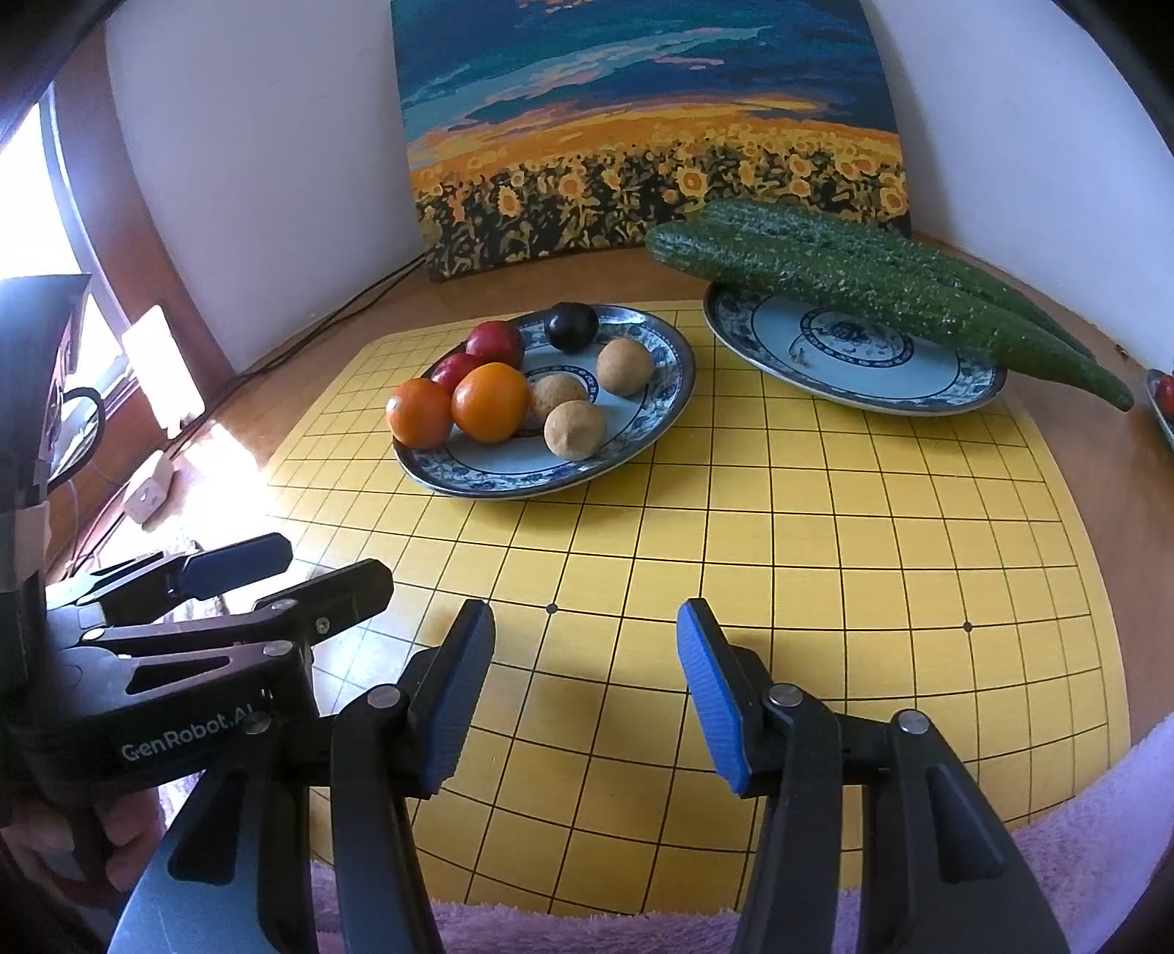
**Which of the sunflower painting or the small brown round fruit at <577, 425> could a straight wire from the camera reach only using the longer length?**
The sunflower painting.

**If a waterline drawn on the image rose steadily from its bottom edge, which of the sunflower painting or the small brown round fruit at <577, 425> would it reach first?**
The small brown round fruit.

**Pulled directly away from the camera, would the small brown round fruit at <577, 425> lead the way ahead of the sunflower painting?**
No.

